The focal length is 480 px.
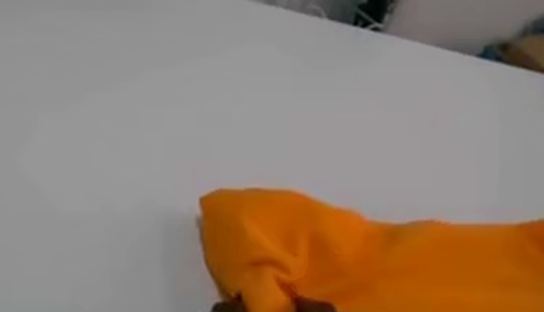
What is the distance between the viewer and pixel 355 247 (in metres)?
0.277

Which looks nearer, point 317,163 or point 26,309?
point 26,309

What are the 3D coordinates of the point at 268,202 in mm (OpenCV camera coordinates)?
(-2, 26, 264)

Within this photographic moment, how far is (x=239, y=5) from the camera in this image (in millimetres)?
565

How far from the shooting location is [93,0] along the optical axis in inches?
17.60

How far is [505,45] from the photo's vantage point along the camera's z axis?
237.8 centimetres

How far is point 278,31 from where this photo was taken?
21.37 inches

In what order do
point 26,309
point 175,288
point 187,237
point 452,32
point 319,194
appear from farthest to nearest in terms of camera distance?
point 452,32, point 319,194, point 187,237, point 175,288, point 26,309

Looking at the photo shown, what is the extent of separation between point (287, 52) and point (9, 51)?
0.264m

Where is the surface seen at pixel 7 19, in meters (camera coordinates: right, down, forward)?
(-0.206, -0.106, 0.369)

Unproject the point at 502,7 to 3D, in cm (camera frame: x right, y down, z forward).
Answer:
(103.9, -66.3, 228.1)

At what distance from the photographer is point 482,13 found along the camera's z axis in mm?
2272

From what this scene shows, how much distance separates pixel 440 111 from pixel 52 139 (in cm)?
39.1

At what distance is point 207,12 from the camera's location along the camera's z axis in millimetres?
515

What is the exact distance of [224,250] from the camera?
0.255 metres

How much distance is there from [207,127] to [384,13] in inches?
65.20

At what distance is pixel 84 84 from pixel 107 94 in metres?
0.018

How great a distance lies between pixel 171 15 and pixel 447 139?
0.971ft

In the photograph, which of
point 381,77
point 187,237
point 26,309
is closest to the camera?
point 26,309

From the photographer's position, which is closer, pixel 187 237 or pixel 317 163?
pixel 187 237

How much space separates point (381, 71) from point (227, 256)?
366 mm

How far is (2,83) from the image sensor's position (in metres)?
0.306

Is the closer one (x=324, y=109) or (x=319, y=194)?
(x=319, y=194)
